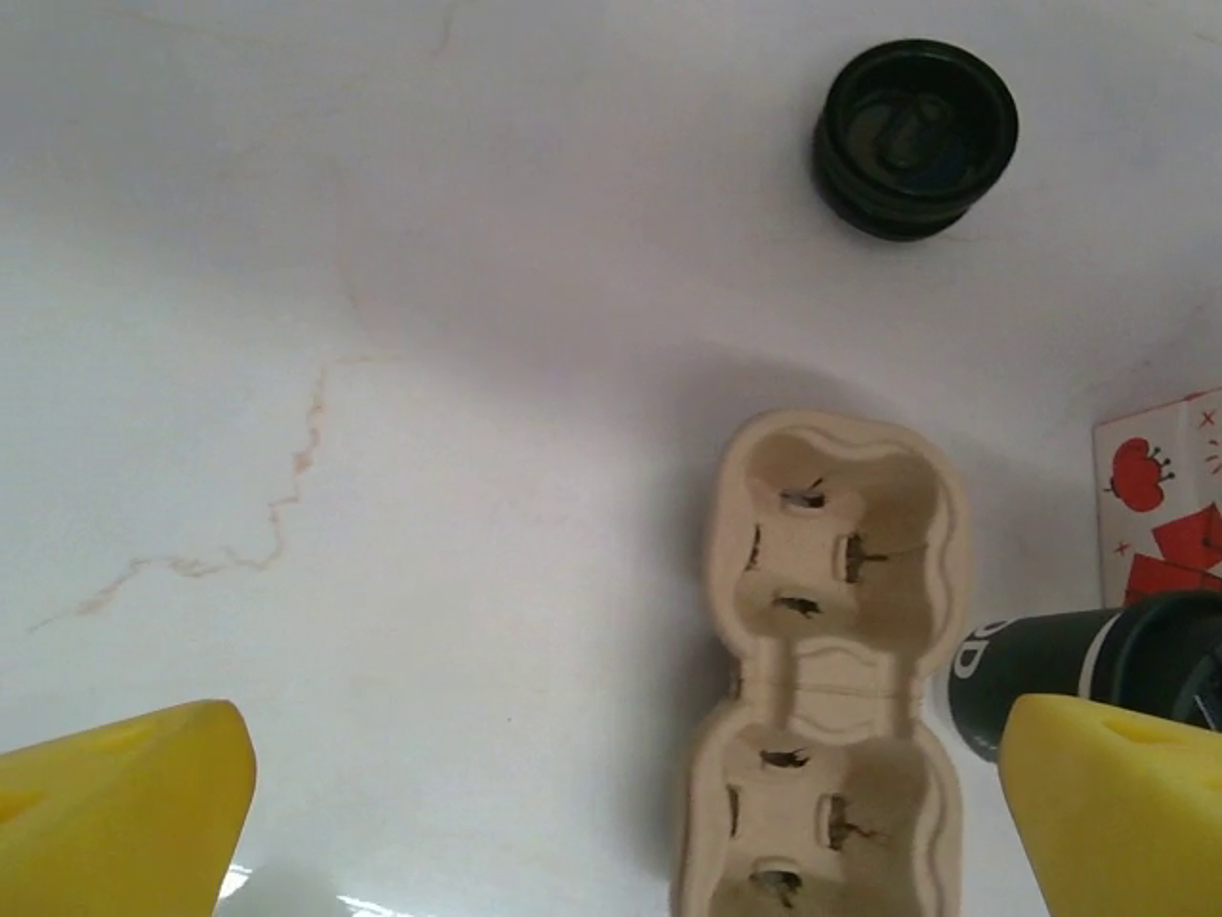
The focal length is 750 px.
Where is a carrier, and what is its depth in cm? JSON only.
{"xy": [831, 648], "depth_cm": 28.0}
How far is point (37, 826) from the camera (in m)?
0.064
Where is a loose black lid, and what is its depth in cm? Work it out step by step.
Position in the image: (915, 140)
Opposite edges: (866, 231), (958, 48)
Size in pixels = √((958 − 866)² + (231 − 48)²) = 205 px
Real size ≈ 9.4 cm
Distance from the camera = focal length × real size / size in pixels = 750 × 9.4 / 205 = 34.4 cm
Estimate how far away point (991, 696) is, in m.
0.303
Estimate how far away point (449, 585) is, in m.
0.307
